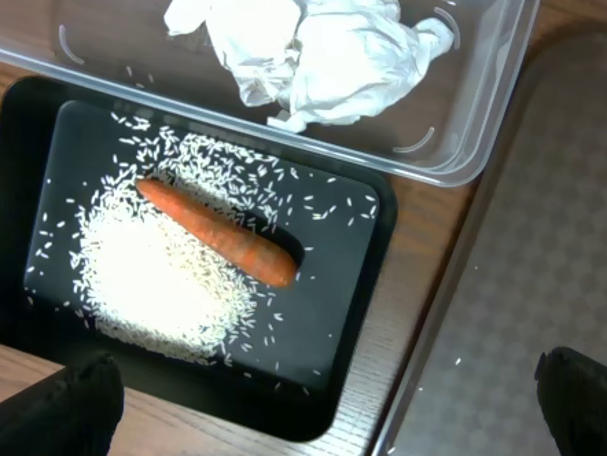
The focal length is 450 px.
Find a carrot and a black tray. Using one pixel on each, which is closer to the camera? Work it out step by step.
Carrot: at (247, 250), depth ~ 30.0 cm
Black tray: at (58, 132), depth ~ 33.3 cm
Comparison: 30.0 < 33.3
Closer: carrot
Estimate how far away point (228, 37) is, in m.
0.286
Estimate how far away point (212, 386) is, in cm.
32.8
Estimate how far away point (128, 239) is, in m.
0.334
